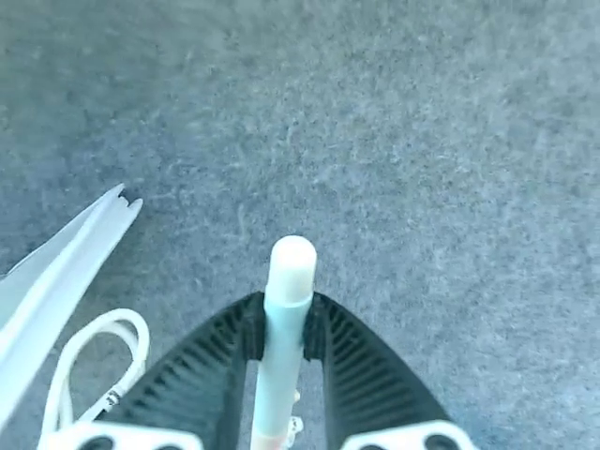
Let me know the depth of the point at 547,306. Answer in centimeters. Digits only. 24.6
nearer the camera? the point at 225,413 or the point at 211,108 point at 225,413
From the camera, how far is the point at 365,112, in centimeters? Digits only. 25.2
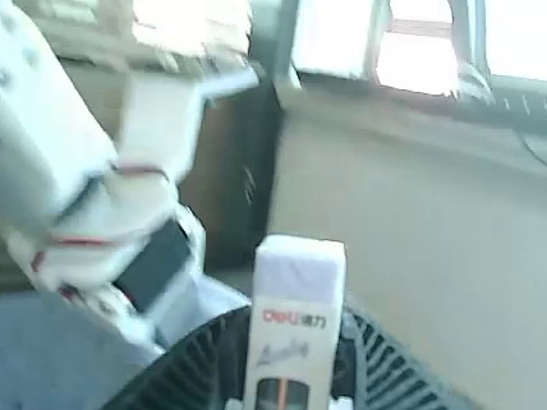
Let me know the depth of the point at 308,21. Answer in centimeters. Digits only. 86.6
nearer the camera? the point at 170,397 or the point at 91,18 point at 170,397
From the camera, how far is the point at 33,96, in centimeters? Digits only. 16.1
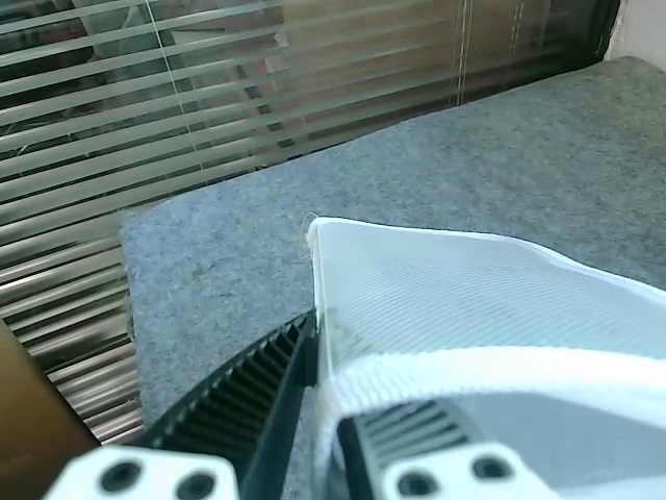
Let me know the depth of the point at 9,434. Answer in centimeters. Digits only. 58.7
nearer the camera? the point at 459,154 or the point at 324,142 point at 459,154
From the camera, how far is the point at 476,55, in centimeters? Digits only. 68.4
